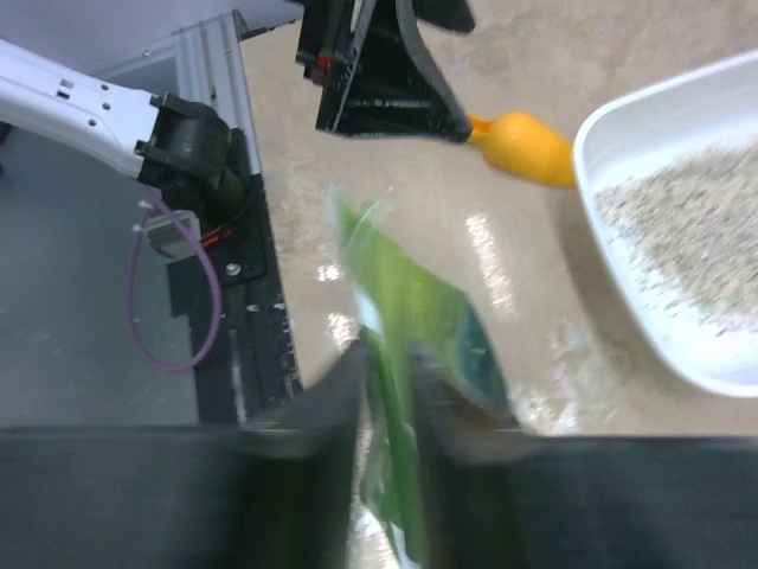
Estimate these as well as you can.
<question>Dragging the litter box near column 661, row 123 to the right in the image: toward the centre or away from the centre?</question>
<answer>Away from the centre</answer>
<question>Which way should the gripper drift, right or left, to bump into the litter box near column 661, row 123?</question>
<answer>Right</answer>
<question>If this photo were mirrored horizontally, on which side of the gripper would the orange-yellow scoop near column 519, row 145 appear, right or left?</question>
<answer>Left</answer>
